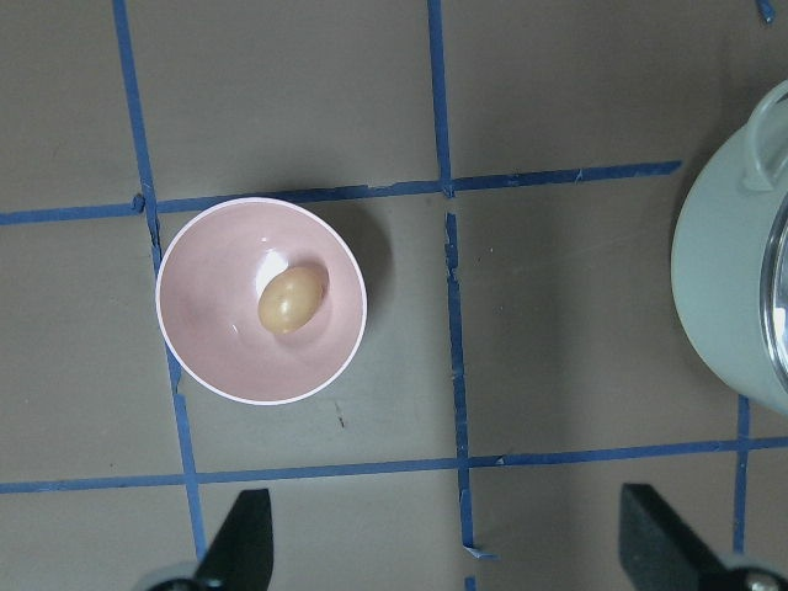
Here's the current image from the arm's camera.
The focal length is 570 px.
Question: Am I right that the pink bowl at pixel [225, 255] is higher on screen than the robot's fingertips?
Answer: Yes.

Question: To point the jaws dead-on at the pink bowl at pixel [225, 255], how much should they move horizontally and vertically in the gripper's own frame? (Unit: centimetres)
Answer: It's 14.6 centimetres to the left and 6.0 centimetres up.

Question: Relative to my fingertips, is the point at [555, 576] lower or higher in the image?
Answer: The point at [555, 576] is lower in the image.

